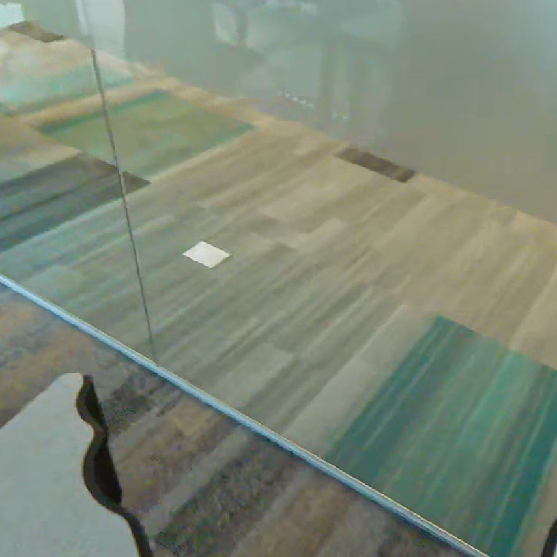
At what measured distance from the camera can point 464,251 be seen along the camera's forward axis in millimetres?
2481

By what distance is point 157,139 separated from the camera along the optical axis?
4.935 ft

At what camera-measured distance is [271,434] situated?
1561 millimetres

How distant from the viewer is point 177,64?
1142 millimetres

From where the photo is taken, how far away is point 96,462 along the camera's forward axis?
93 mm

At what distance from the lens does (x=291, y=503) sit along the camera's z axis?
4.504 ft
